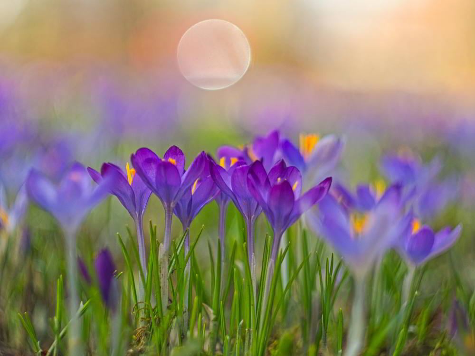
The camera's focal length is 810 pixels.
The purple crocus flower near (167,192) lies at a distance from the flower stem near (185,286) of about 6.3 cm.
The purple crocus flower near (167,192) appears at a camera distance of 49.2 cm.
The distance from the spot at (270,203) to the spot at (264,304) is 6.6 cm.
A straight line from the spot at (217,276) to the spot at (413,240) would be 13.5 cm long.
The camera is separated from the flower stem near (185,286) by 51.1 cm.
